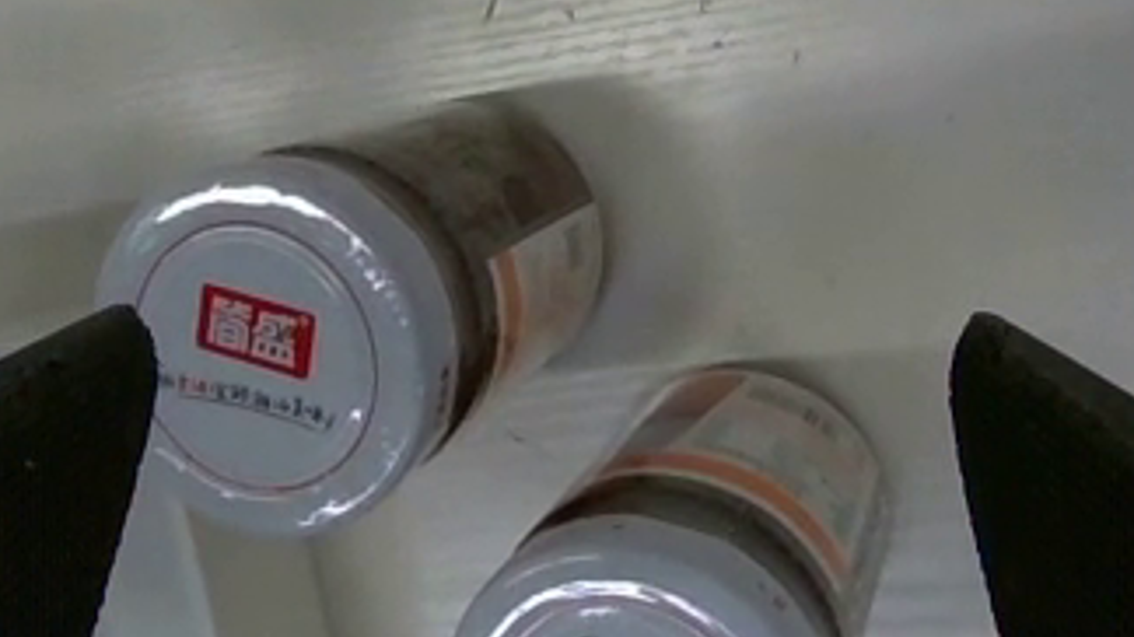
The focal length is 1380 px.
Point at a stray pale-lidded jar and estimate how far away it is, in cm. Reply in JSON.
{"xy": [341, 295], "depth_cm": 21.1}
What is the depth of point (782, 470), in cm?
24.3
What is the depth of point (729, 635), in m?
0.200
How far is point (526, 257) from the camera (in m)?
0.252
